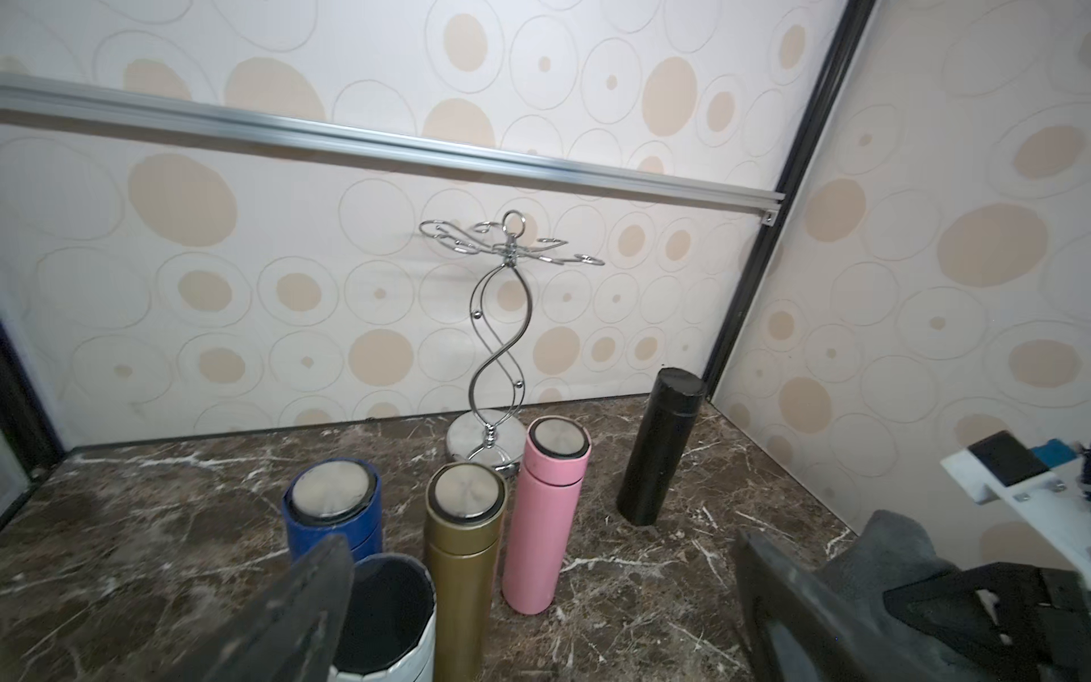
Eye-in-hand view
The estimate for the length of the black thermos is 23.0cm.
